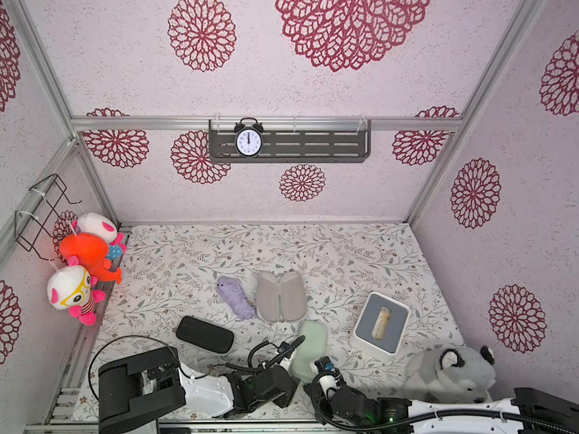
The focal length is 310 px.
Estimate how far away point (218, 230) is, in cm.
122.7
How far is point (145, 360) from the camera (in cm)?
48.2
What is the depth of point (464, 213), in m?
0.99
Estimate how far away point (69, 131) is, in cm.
94.1
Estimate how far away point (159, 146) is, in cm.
102.0
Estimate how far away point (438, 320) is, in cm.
97.4
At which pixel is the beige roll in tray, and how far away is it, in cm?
(378, 330), 92.9 cm
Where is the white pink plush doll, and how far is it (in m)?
(93, 223), 0.955 m
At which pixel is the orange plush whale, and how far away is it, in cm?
(80, 248), 90.2 cm
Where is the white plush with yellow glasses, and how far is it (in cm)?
(70, 287), 82.1 cm
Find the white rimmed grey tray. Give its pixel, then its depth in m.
(380, 325), 0.942 m
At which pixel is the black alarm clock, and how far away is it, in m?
(249, 141), 0.918 m
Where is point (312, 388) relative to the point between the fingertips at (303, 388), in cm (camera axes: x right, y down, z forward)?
1.6, -2.3, -5.0
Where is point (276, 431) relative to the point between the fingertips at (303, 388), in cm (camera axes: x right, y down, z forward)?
-7.4, 8.8, -4.5
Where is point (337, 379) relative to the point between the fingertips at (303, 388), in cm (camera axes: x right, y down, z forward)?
6.1, -6.9, -10.8
